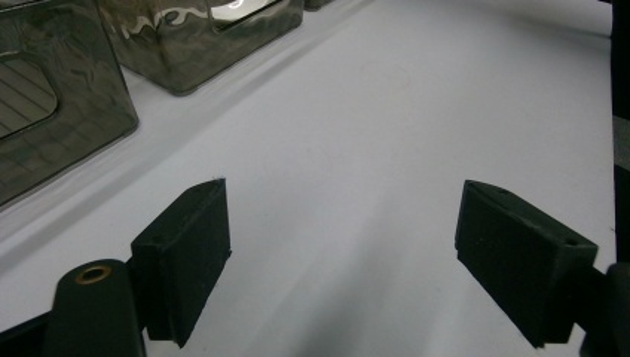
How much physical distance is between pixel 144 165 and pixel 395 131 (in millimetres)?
154

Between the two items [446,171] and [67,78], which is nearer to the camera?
[67,78]

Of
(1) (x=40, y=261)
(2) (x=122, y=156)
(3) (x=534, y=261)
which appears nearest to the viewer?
(3) (x=534, y=261)

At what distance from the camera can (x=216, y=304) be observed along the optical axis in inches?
5.18

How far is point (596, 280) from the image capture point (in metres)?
0.062

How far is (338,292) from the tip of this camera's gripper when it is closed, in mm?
51

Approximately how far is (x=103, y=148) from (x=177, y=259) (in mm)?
147

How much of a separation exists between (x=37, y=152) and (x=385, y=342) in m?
0.176

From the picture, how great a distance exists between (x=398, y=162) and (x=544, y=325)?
13.3cm

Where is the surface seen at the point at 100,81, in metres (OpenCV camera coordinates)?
(-0.105, -0.048, 0.156)

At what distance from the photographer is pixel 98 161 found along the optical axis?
0.174 metres

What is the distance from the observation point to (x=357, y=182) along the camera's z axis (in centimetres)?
18.2

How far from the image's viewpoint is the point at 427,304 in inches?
5.50

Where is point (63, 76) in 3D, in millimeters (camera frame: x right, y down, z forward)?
(-111, -45, 142)

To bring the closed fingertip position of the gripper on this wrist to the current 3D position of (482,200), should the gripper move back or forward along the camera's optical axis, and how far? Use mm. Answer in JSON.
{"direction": "back", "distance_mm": 28}

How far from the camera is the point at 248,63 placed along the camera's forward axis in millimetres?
247

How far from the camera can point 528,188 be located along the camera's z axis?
192mm

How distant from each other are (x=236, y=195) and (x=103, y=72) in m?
0.088

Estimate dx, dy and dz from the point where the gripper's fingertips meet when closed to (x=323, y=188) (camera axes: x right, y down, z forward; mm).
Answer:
(-5, -1, 65)

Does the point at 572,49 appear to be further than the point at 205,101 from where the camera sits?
Yes

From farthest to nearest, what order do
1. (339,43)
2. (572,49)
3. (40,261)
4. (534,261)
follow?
(572,49)
(339,43)
(40,261)
(534,261)

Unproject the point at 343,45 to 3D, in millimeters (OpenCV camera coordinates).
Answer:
(27, -118, 284)

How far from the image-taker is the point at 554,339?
69 millimetres

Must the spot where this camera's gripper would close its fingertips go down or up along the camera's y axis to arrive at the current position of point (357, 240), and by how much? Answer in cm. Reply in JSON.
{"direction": "down", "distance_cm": 2.4}

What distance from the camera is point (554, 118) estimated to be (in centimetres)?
24.3

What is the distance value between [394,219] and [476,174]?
0.068m

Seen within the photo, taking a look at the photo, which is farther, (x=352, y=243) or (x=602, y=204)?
(x=602, y=204)
